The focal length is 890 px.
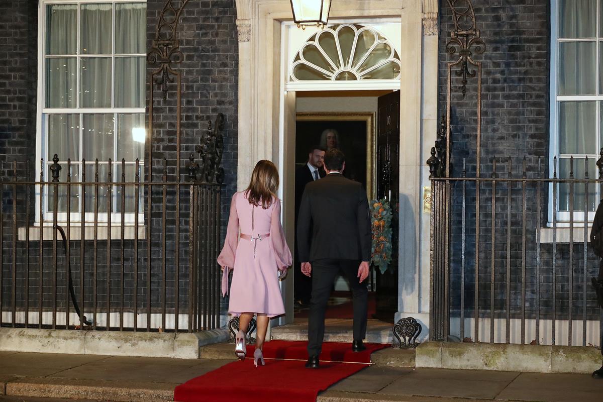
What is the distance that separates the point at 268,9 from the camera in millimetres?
9023

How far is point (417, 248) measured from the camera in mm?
8703

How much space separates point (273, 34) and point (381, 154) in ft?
6.46

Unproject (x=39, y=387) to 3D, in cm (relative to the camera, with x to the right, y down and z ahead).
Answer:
(-207, 148, 707)

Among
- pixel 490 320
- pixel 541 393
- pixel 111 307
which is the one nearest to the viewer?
pixel 541 393

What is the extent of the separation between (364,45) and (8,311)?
4.76 m

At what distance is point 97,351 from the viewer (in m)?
8.44

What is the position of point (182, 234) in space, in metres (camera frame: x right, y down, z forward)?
(-1.23, 0.35, 9.23)

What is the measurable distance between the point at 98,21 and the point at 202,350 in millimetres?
3906

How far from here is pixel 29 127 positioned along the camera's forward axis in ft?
32.0

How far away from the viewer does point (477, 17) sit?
8773 millimetres

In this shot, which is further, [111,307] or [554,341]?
[111,307]

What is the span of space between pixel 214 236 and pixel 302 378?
225 centimetres

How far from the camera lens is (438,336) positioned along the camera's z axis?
8008 mm

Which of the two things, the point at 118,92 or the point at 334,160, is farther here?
the point at 118,92

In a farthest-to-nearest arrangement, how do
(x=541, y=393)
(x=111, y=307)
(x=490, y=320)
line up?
(x=111, y=307) → (x=490, y=320) → (x=541, y=393)

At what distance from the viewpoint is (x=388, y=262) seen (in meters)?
9.11

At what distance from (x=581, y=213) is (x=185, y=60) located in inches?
170

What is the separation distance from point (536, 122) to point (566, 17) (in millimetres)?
1185

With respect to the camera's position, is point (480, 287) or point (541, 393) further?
point (480, 287)

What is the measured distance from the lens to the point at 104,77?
978cm

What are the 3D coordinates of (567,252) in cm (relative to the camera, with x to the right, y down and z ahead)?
(257, 49, 864)

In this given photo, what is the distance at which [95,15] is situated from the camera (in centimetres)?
983
